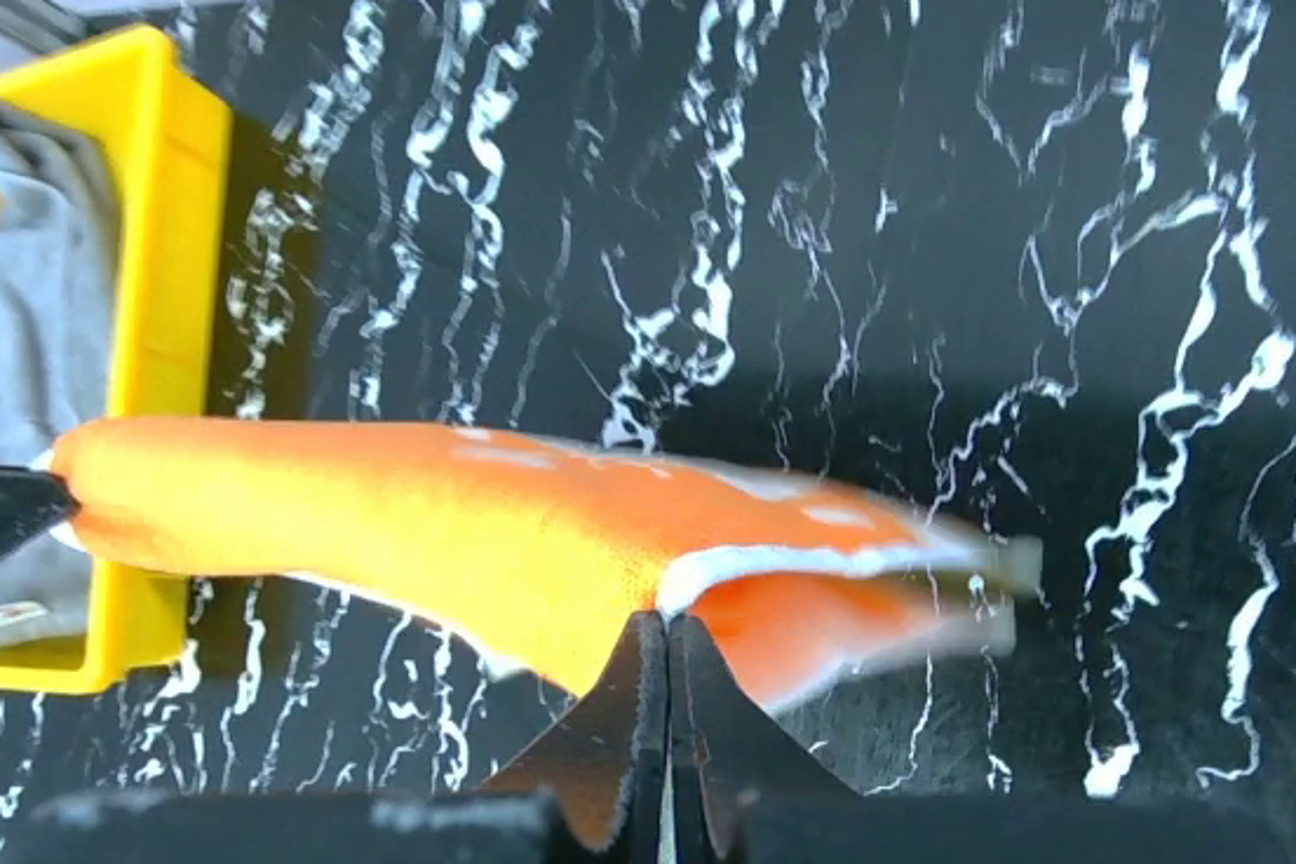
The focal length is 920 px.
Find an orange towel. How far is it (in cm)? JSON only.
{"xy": [520, 541], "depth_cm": 16.6}
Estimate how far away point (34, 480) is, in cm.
27.1
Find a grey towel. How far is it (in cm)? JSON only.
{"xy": [29, 353], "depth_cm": 55.9}
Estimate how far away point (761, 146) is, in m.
0.421
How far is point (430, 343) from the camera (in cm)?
48.4
